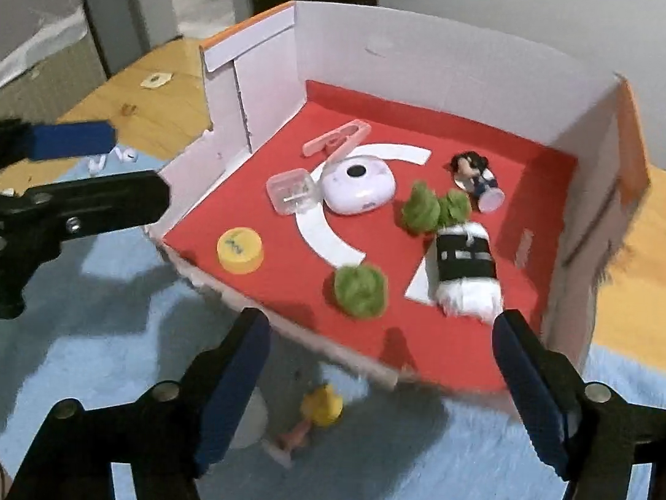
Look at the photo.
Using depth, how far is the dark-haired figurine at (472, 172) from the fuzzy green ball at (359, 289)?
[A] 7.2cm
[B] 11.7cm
B
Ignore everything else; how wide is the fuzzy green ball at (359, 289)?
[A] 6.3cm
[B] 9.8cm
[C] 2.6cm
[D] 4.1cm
C
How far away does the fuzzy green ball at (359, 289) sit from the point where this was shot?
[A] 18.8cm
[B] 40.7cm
A
